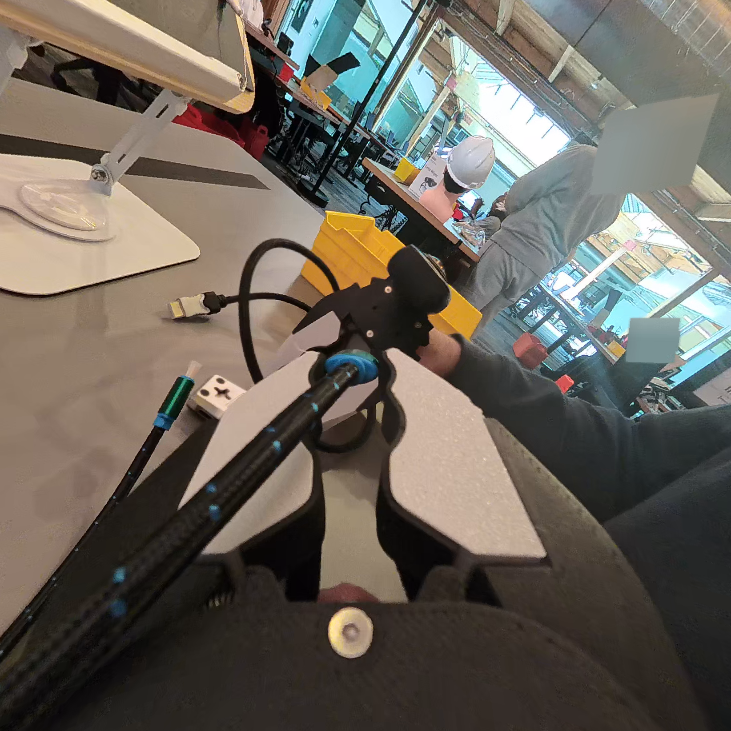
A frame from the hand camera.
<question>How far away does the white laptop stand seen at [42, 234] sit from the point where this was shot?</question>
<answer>About 29.9 cm</answer>
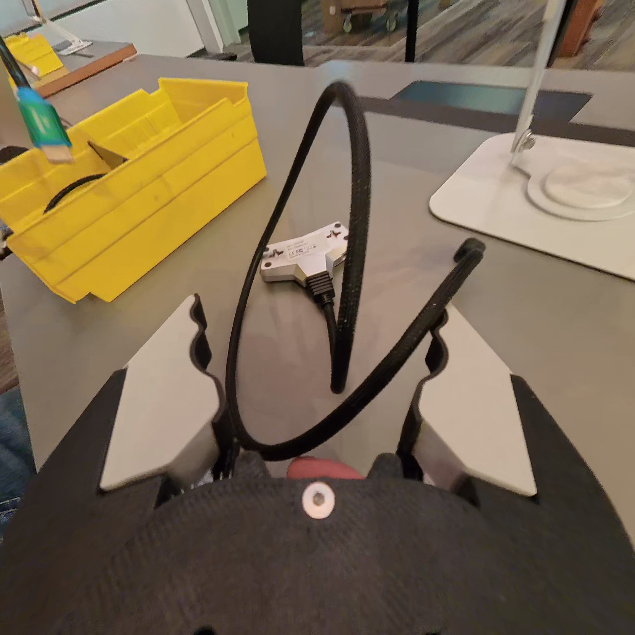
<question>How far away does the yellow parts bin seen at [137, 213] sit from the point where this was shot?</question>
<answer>About 27.8 cm</answer>
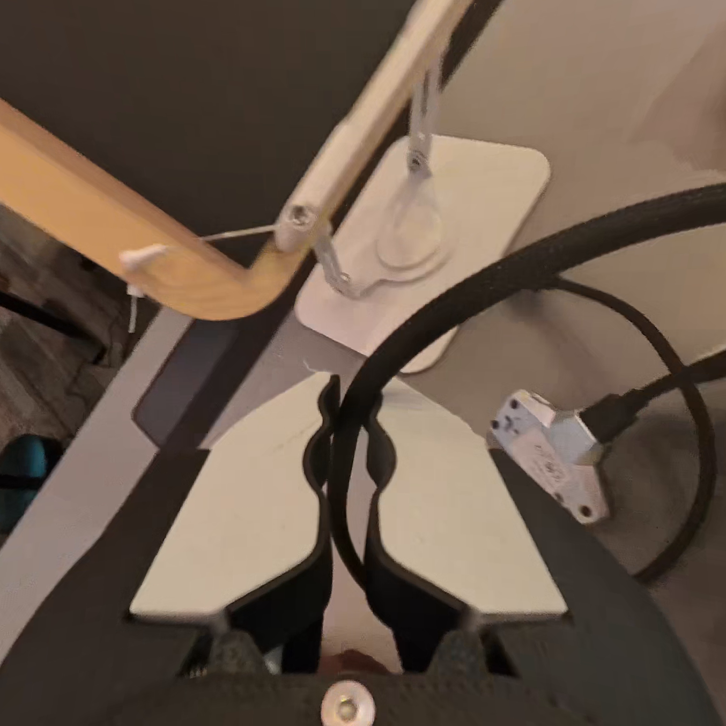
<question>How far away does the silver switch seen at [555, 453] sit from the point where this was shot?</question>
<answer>About 26.9 cm</answer>
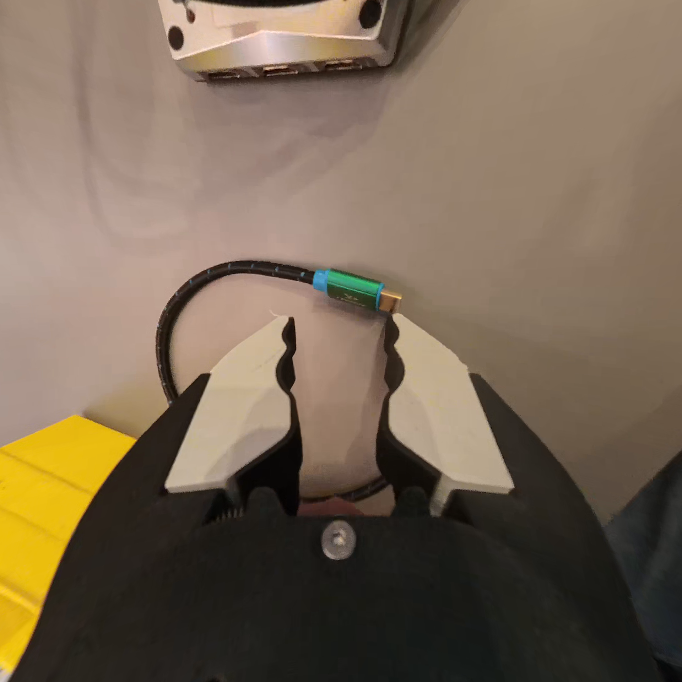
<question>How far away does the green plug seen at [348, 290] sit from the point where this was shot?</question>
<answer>About 13.1 cm</answer>
